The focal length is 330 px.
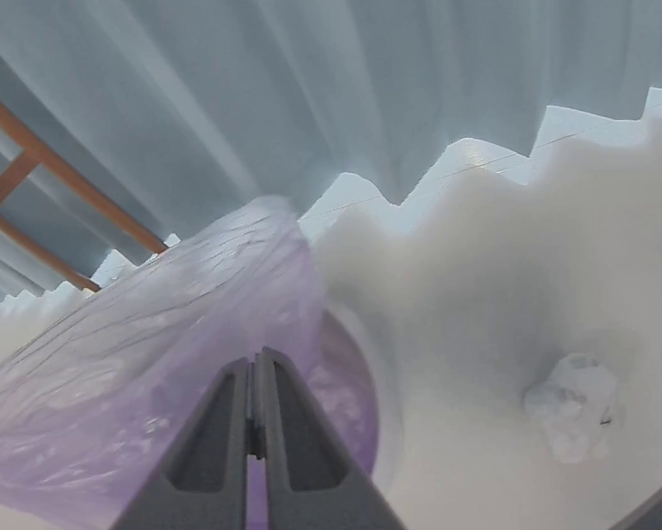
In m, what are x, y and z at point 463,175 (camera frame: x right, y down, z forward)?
(0.225, -0.140, 0.533)

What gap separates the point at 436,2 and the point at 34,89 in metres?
0.540

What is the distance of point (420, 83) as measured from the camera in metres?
0.410

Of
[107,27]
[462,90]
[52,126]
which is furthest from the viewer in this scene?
[462,90]

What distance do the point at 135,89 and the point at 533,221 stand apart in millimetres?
596

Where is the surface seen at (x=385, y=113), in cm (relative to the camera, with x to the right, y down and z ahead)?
(7.6, -19.0, 39.9)

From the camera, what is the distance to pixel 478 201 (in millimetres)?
503

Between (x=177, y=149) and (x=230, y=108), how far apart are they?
0.109 meters

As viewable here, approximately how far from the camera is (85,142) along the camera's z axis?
368mm

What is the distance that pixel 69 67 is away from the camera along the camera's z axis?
29.2cm

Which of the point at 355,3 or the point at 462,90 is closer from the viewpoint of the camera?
the point at 355,3

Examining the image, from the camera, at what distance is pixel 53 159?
34.2 cm

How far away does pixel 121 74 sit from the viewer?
1.092 feet

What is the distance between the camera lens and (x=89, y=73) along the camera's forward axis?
0.311m

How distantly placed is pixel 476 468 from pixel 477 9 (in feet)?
1.709

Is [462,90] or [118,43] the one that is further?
[462,90]

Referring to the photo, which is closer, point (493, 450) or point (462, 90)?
point (493, 450)

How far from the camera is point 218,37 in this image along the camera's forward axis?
1.044ft

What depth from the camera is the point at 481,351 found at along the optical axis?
1.336 feet

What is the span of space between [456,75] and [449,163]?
0.161m

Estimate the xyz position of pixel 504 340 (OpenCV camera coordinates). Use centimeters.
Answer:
(21.5, 9.8, 40.3)

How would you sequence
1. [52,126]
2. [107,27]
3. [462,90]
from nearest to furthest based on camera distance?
[107,27] < [52,126] < [462,90]

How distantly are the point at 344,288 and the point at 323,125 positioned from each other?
24.8 centimetres
